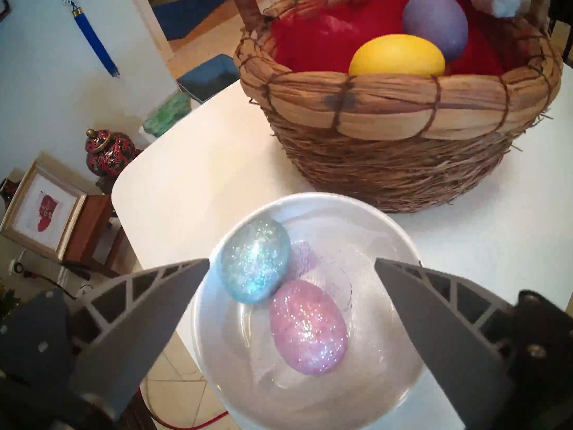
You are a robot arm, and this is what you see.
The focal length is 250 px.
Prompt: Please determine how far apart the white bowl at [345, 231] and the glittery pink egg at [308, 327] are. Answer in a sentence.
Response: The segment joining the white bowl at [345, 231] and the glittery pink egg at [308, 327] has a length of 73 millimetres.

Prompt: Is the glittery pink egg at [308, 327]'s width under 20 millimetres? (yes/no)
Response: No.

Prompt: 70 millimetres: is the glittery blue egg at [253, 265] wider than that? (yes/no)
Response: No.

